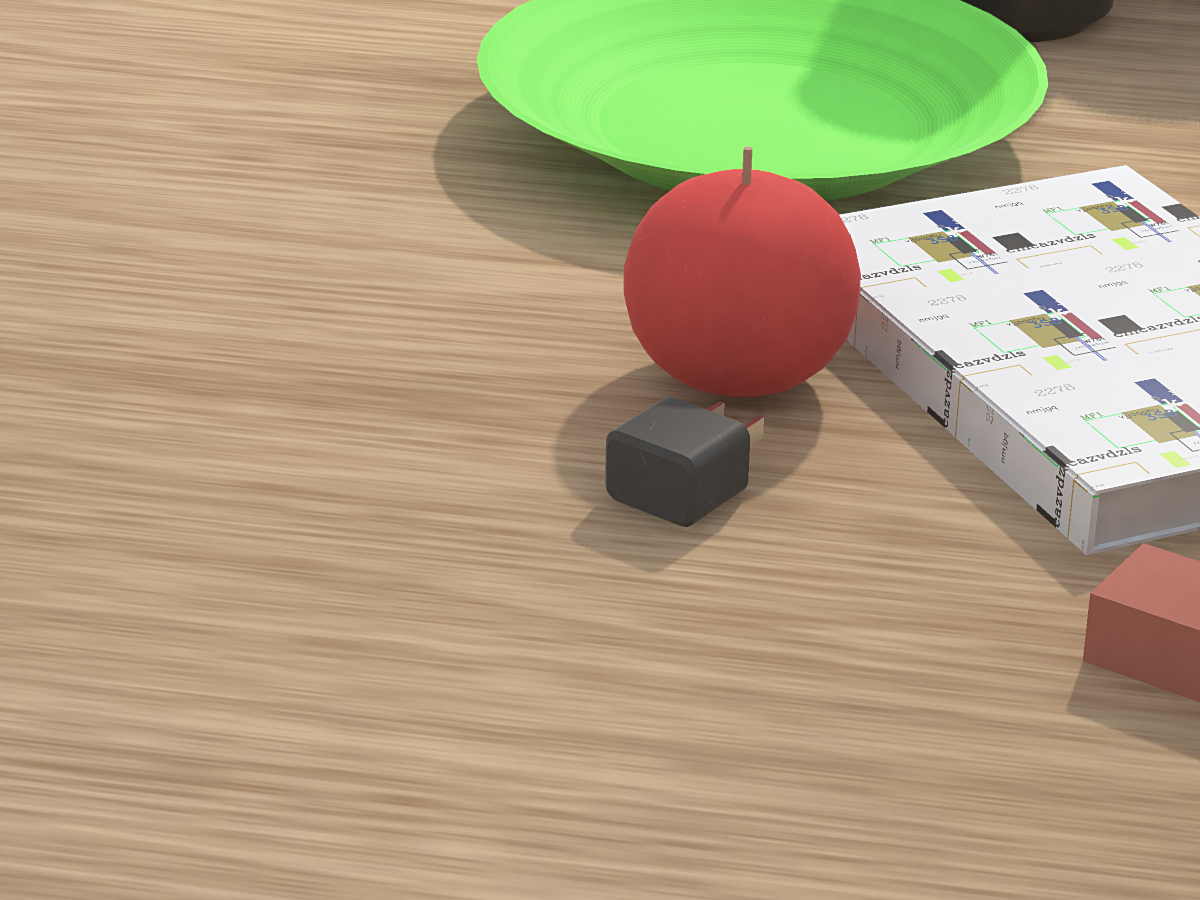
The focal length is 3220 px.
Query: Estimate how far from the lens the surface at column 709, row 444 is. Give it in inches.
Result: 32.2in
Query: In this photo, does the charger near column 679, row 460 lie less than 60in from the point the shot was taken from? (Y/N)
Result: Y
Query: Checking: how far is the plate near column 765, row 84 from my camera right now in inches?
Result: 42.2in
Query: What distance separates the book near column 1050, row 342 from the camera in inches?
Result: 34.5in
Query: Estimate the real-world distance between the plate near column 765, row 84 and the surface at column 1072, row 306. Give it in inches.
Result: 8.2in
Query: How far apart are the book near column 1050, row 342 and the surface at column 962, row 95 in real space, point to point in inches?
Result: 7.6in
Query: What's the 3D distance the charger near column 679, row 460 to the surface at column 245, row 532 in inches?
Result: 4.4in
